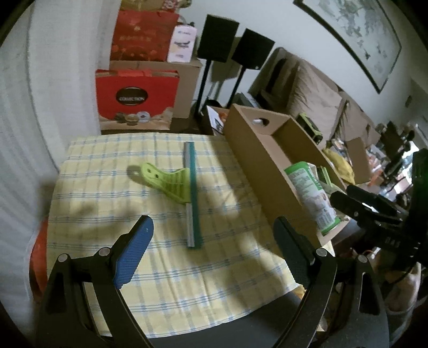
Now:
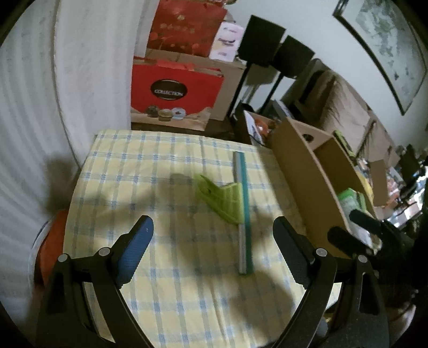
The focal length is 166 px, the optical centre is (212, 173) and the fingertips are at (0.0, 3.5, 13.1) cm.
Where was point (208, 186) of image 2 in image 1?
[155, 173]
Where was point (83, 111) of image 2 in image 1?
[57, 124]
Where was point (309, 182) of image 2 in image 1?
[256, 161]
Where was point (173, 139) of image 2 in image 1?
[131, 138]
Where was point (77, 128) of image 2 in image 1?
[54, 139]
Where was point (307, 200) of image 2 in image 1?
[258, 178]
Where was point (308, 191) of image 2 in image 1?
[256, 169]
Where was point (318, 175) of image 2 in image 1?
[265, 154]
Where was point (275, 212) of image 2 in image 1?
[225, 191]
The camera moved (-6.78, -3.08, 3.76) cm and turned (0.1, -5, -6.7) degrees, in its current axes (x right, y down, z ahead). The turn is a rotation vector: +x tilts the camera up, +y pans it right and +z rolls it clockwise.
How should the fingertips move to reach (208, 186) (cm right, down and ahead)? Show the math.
Match in image 1: (155, 173)
Lens distortion: too large to triangulate
Depth by eye ≈ 24.4 cm
Right of the camera = (x - centre x) * depth / focal length = (208 - 212) * 24.4 / 166 = -0.6 cm
Down from the camera = (y - centre y) * depth / focal length = (186 - 173) * 24.4 / 166 = 1.9 cm
From the fingertips = (right, down, depth) - fingertips = (-0.6, 1.9, 24.4) - (0.0, 3.5, 13.1) = (-0.6, -1.6, 11.3) cm
Is that point where the fingertips would close? no
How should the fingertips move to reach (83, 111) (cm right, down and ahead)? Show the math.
Match in image 1: (57, 124)
Lens distortion: too large to triangulate
Depth by eye ≈ 19.5 cm
Right of the camera ≈ -21.2 cm
Down from the camera ≈ -10.1 cm
From the fingertips = (right, down, depth) - fingertips = (-21.2, -10.1, 19.5) - (0.0, 3.5, 13.1) = (-21.2, -13.6, 6.4) cm
Is that point where the fingertips would close? no
